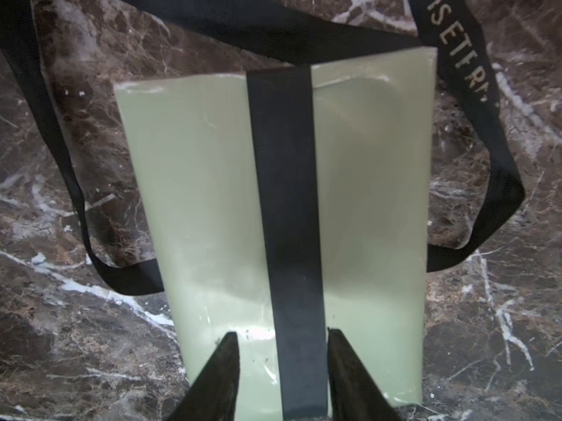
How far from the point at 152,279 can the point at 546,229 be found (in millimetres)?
303

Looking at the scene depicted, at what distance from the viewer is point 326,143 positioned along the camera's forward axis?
0.093 m

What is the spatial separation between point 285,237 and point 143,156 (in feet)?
0.217

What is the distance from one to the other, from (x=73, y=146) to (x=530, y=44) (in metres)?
0.297

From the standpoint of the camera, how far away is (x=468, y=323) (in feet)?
0.665

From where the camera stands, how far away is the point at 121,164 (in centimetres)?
16.1

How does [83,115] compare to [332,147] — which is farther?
[83,115]

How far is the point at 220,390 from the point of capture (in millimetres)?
70

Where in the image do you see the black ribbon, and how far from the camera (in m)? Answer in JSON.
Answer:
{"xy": [280, 182], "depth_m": 0.097}

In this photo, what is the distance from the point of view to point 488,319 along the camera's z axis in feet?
0.662

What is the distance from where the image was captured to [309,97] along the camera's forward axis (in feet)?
0.292

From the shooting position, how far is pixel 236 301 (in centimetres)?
11.1

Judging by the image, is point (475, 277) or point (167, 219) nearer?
point (167, 219)

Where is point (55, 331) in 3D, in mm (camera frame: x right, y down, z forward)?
(-190, 95, 200)

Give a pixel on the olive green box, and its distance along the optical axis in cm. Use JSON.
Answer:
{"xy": [195, 182], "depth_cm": 9.8}

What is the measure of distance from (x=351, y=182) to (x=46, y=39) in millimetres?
191

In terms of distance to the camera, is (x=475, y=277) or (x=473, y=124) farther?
(x=475, y=277)

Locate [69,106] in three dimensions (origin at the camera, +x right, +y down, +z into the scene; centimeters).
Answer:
(-13.4, -6.2, 15.0)

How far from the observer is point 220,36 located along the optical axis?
13.9 cm
